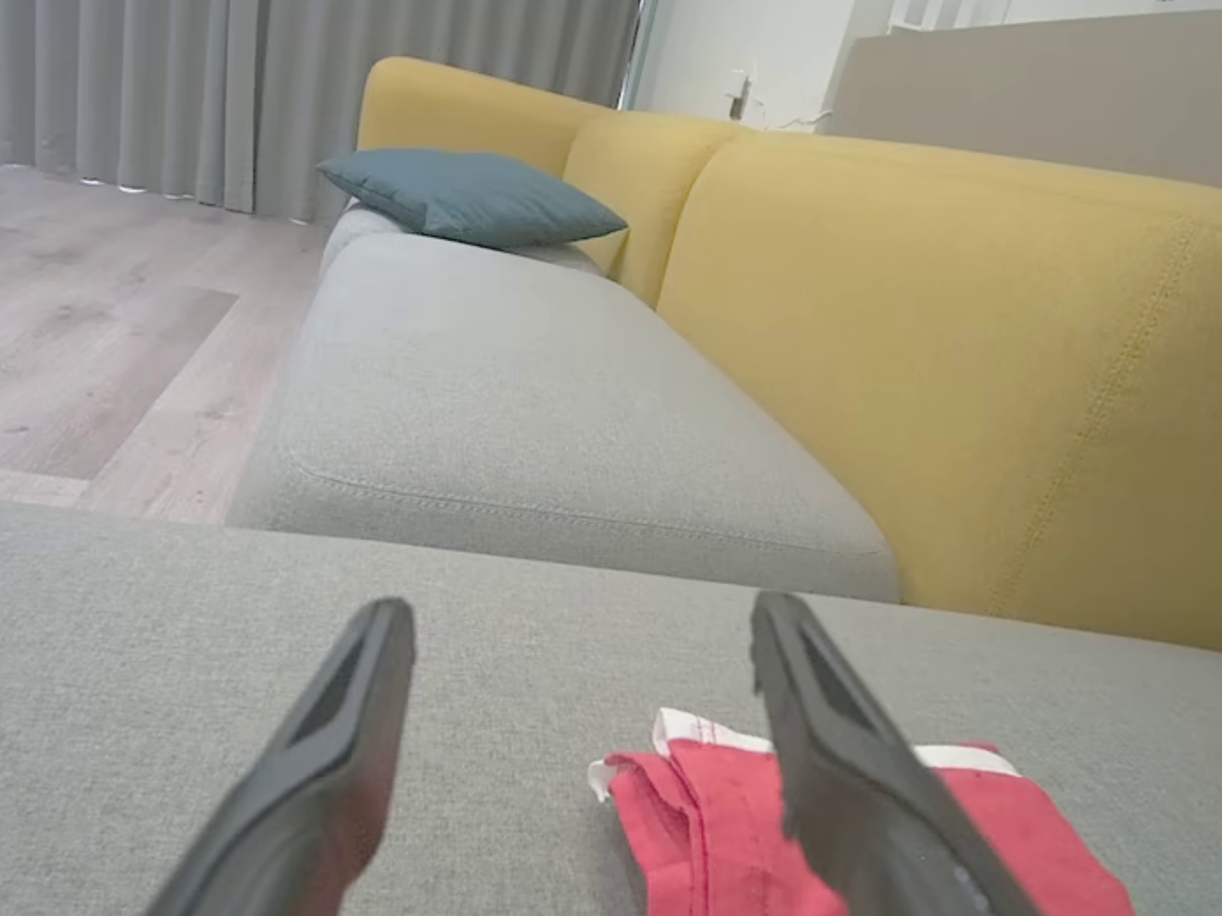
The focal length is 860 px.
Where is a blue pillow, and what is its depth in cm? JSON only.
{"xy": [473, 196], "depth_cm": 163.2}
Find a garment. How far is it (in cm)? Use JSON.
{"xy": [718, 915], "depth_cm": 21.2}
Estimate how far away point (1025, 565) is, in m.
0.707
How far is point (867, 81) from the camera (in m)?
1.654
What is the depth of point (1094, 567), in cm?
69.6
